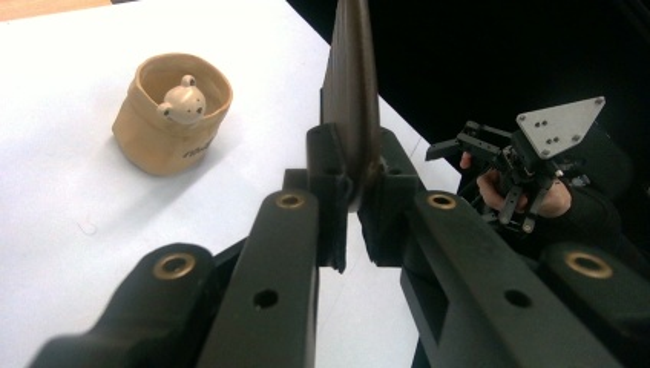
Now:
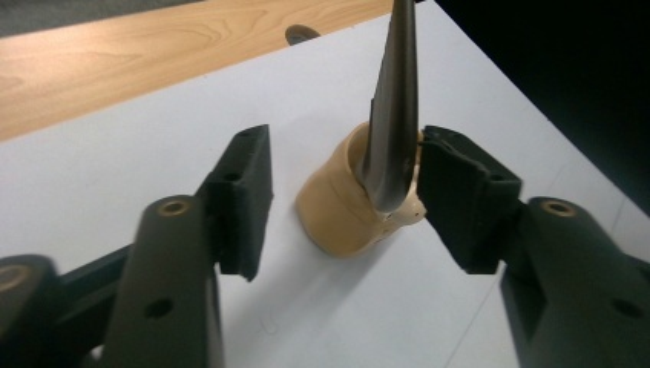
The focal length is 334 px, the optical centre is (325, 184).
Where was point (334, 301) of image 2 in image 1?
[155, 209]
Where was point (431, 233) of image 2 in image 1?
[250, 160]
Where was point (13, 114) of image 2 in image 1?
out of view
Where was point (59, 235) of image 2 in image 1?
out of view
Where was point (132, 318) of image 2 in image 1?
on the gripper
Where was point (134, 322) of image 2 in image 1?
on the gripper
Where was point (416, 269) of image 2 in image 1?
[234, 185]
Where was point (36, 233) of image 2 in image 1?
out of view
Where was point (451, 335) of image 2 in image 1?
hidden
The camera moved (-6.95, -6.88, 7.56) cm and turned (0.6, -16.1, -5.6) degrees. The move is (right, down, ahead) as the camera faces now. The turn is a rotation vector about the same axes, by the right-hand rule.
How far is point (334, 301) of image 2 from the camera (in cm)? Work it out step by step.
Same point in image 1: (155, 209)
Lens distortion: small
Without the rotation = (155, 209) rotated by (-0.6, 16.1, 5.6) degrees = (259, 199)
Parallax in y = 199 − 301 = -102 px
Pixels from centre = 199 − 184 = 15 px
Depth = (focal length × move down − pixels from centre × move ahead) / parallax = (334 × (-6.88) − 15 × 7.56) / (-102) = (-2297.92 − 113.4) / (-102) = -2411.32 / (-102) = 23.6 cm
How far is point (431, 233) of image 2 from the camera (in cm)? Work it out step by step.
Same point in image 1: (250, 160)
Lens distortion: small
Without the rotation = (250, 160) rotated by (-0.6, 16.1, 5.6) degrees = (347, 162)
Parallax in x = 347 − 431 = -84 px
Pixels from centre = 347 − 325 = 22 px
Depth = (focal length × move right − pixels from centre × move ahead) / parallax = (334 × (-6.95) − 22 × 7.56) / (-84) = (-2321.3 − 166.32) / (-84) = -2487.62 / (-84) = 29.6 cm
